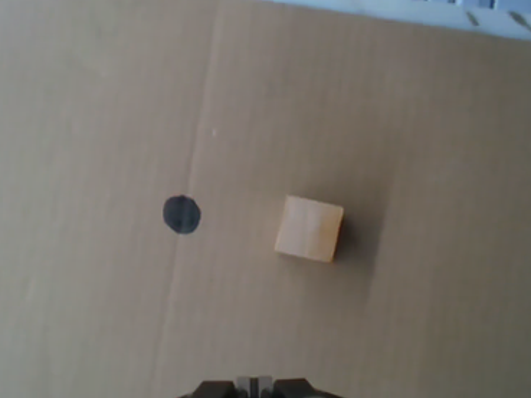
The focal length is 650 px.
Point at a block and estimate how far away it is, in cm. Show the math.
Location: (311, 220)
Edge pixels: (281, 223), (337, 235)
Apparent span = sqrt((337 - 281)^2 + (235 - 223)^2) = 57 px
Actual span ≈ 3.1 cm
Distance from the camera = focal length * actual span / apparent span = 650 * 3.1 / 57 = 35.4 cm
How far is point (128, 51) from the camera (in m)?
0.372
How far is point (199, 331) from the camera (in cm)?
36.3
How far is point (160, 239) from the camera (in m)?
0.366
